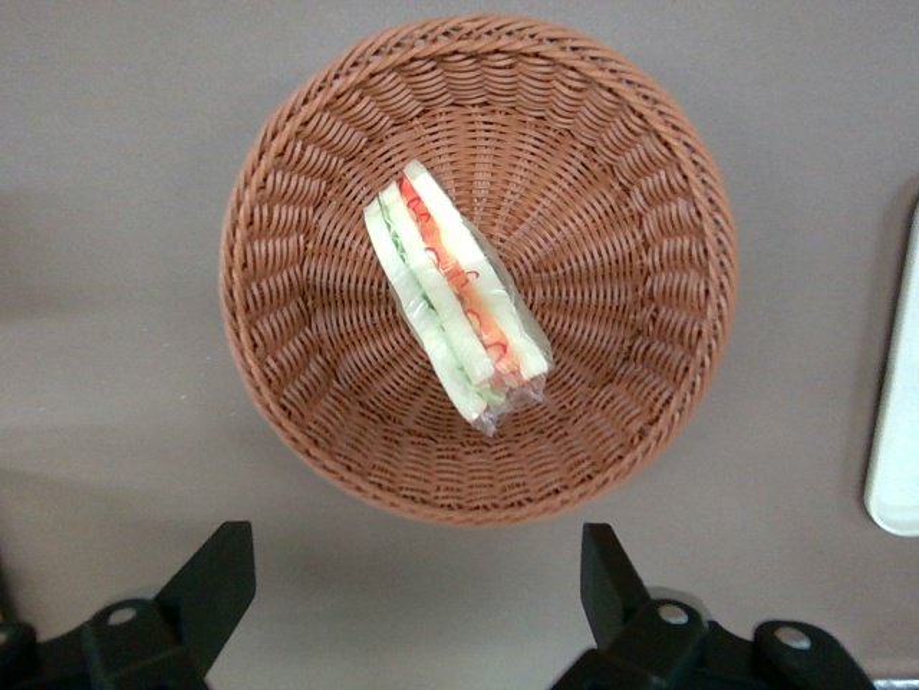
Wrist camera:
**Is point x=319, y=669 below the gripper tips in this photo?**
Yes

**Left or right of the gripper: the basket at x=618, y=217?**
Right

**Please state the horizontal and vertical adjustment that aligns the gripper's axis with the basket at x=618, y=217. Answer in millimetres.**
Right: 108 mm; up: 104 mm

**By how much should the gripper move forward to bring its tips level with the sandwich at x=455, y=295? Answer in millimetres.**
119 mm

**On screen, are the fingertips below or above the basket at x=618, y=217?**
Below

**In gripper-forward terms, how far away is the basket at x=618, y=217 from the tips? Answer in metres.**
0.196 m

